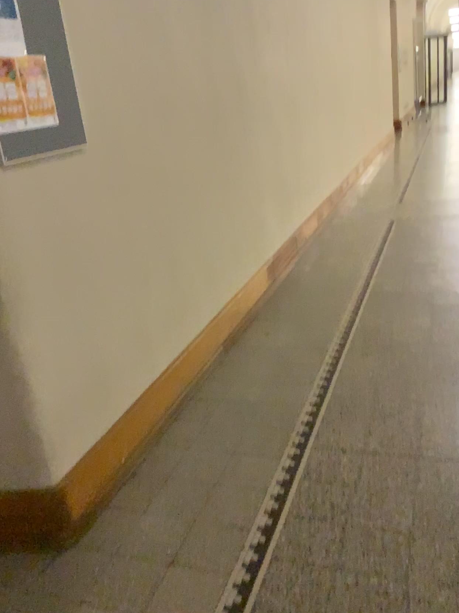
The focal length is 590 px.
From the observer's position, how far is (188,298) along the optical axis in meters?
2.96

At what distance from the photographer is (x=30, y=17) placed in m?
1.78

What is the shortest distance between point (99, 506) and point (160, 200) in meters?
1.32

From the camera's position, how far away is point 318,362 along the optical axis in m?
3.12

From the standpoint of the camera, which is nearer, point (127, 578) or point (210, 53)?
point (127, 578)

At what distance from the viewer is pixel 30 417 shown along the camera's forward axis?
1.84 m

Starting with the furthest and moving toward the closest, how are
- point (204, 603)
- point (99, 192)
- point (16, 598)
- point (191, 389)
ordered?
point (191, 389) > point (99, 192) > point (16, 598) > point (204, 603)

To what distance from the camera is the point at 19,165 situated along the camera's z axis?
5.73 ft

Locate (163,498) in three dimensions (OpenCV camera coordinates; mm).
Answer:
(-245, 710, 2171)

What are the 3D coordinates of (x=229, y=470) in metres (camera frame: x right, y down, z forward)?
(0.00, 0.64, 2.30)

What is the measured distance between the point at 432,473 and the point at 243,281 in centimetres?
189

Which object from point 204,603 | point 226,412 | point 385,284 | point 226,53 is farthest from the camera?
point 385,284

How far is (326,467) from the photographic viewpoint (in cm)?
225

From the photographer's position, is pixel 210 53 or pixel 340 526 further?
pixel 210 53

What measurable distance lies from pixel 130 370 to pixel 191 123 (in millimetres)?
1334

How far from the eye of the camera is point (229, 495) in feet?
7.05

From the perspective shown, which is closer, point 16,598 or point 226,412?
point 16,598

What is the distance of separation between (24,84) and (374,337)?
2.30m

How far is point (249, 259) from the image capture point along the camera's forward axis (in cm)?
386

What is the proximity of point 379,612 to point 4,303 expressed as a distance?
1.36 metres

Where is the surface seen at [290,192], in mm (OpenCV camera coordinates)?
(508, -940, 4876)

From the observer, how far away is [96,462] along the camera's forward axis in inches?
83.2

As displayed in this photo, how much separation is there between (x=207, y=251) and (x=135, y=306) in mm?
877
